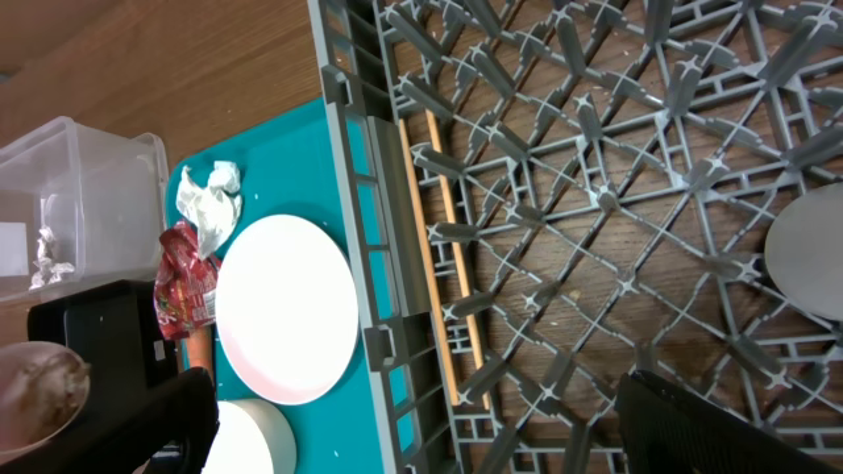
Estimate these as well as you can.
is the white tissue near [208, 208] more right than the gripper fingers
Reply YES or NO.
Answer:
NO
How far does the hand have to reach forward to get level with the white tissue near [208, 208]? Tell me briefly.
Answer:
Close to 35.8 centimeters.
